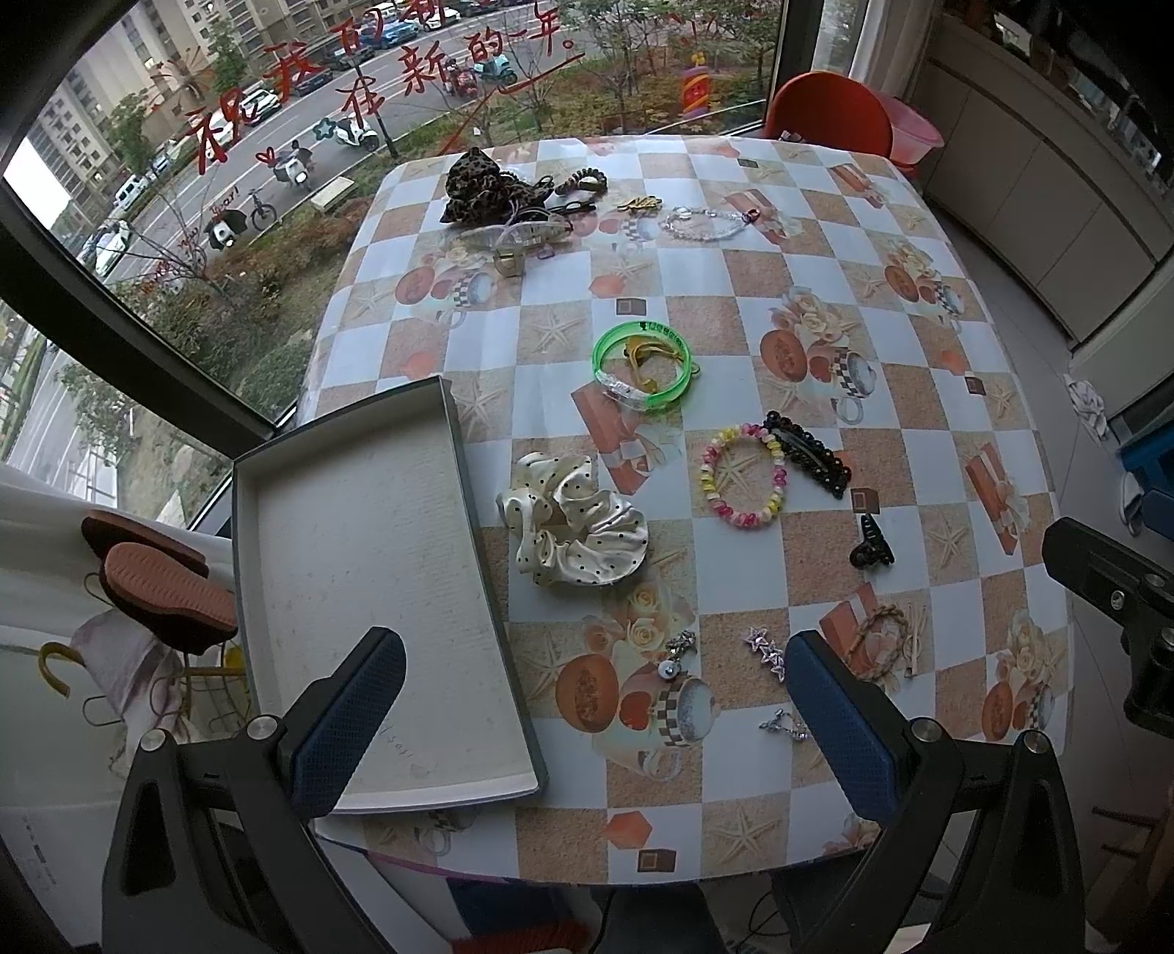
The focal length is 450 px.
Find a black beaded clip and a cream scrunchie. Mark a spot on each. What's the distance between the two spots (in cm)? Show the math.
Black beaded clip: pixel (805, 452), depth: about 30.9 cm
Cream scrunchie: pixel (580, 534), depth: about 29.4 cm
Difference across the image: about 17.6 cm
Depth difference = 30.9 - 29.4 = 1.5 cm
Straight-line distance = sqrt(difference across the image^2 + depth difference^2) = sqrt(17.6^2 + 1.5^2) = 17.7 cm
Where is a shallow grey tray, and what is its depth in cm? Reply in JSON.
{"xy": [352, 528], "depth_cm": 31.8}
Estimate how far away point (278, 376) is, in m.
1.25
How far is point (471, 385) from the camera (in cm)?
35.4
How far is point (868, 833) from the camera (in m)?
0.23
